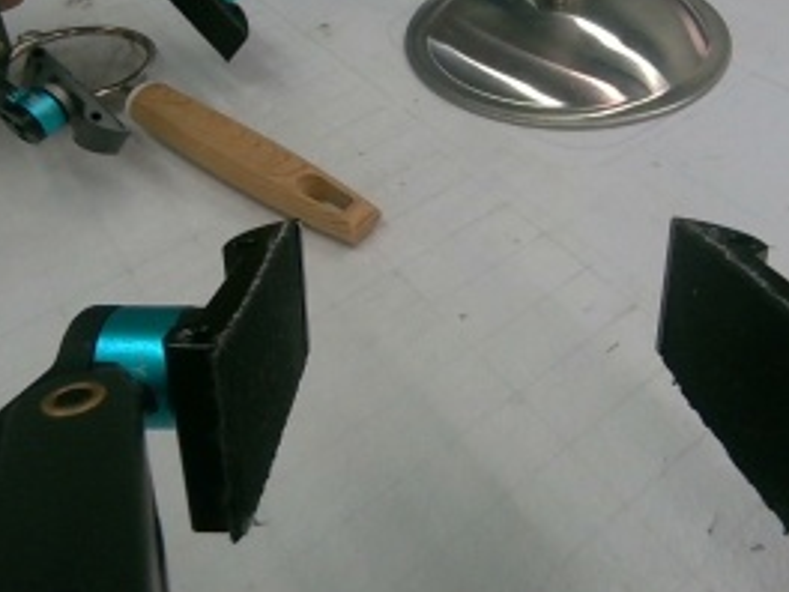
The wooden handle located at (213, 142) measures 2.1 centimeters across.
